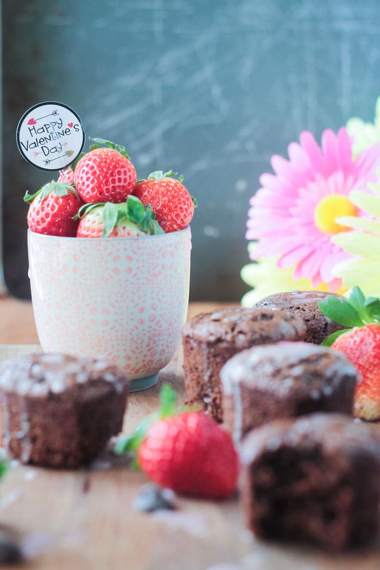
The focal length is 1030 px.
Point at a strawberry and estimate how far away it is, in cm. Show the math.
Pixel: (184, 450)
Opposite edges: (140, 424), (236, 482)
Size in the image = √((236 − 140)² + (482 − 424)²) = 112 px
True size ≈ 4.7 cm
Depth = focal length × true size ÷ size in the image = 1030 × 4.7 ÷ 112 = 43.2 cm
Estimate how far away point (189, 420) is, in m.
0.432
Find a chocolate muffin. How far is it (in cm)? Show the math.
Pixel: (285, 384)
Opposite edges: (223, 396), (355, 372)
Size in the image = √((355 − 223)² + (396 − 372)²) = 134 px
True size ≈ 5.9 cm
Depth = focal length × true size ÷ size in the image = 1030 × 5.9 ÷ 134 = 45.4 cm
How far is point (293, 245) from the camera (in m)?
0.639
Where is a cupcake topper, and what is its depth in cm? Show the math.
Pixel: (50, 135)
Opposite edges: (40, 103), (59, 170)
Size in the image = √((59 − 40)² + (170 − 103)²) = 70 px
True size ≈ 3.7 cm
Depth = focal length × true size ÷ size in the image = 1030 × 3.7 ÷ 70 = 54.4 cm
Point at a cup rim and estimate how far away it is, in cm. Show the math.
Pixel: (108, 239)
Opposite edges: (28, 234), (189, 230)
Size in the image = √((189 − 28)² + (234 − 230)²) = 161 px
True size ≈ 8.2 cm
Depth = focal length × true size ÷ size in the image = 1030 × 8.2 ÷ 161 = 52.5 cm
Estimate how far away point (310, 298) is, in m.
0.564
